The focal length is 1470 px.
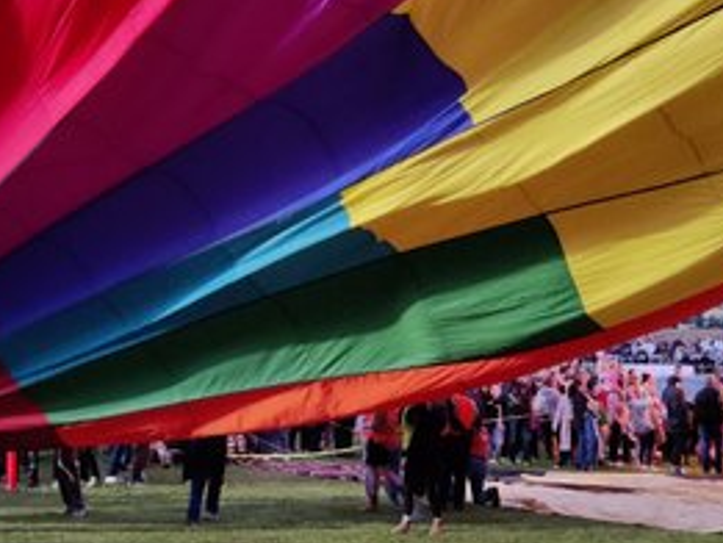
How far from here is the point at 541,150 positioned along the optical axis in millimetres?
5726

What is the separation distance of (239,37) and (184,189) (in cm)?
80

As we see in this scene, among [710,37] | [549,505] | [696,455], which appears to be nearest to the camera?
[710,37]

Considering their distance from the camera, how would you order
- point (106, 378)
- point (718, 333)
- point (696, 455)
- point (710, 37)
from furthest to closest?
point (718, 333) → point (696, 455) → point (106, 378) → point (710, 37)

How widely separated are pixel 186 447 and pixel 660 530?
3.77 meters

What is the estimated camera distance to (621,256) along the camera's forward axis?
6.09m

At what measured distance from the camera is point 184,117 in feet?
19.6

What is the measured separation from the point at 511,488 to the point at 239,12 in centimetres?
909

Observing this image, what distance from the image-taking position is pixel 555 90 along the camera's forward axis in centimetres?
570

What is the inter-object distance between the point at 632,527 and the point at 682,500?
1637mm

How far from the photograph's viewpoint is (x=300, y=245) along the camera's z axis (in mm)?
6070

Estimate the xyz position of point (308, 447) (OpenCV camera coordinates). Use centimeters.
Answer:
(-80, 262, 2248)

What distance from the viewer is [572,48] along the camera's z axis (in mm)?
5693

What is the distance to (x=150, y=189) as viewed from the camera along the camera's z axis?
6.26m

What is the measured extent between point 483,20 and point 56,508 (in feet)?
27.4

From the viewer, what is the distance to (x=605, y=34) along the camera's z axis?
5652mm

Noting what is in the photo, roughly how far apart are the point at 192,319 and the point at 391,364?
34.8 inches

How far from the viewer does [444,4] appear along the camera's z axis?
5644 mm

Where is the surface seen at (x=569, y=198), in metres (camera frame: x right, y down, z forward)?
(0.82, -0.29, 5.91)

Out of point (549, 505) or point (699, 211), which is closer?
point (699, 211)

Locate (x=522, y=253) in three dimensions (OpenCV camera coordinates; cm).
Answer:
(66, -8, 615)

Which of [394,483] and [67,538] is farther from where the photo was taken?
[394,483]

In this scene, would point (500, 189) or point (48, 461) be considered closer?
point (500, 189)
